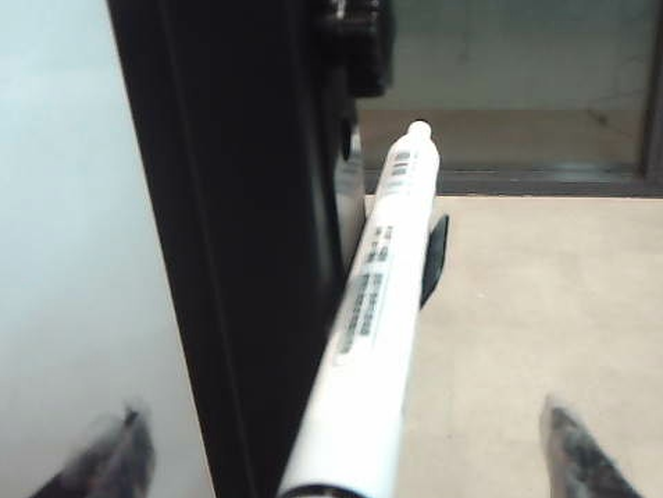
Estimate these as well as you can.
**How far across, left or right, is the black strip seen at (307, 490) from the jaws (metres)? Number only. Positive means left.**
0.003

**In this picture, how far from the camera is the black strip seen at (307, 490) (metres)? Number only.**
0.080

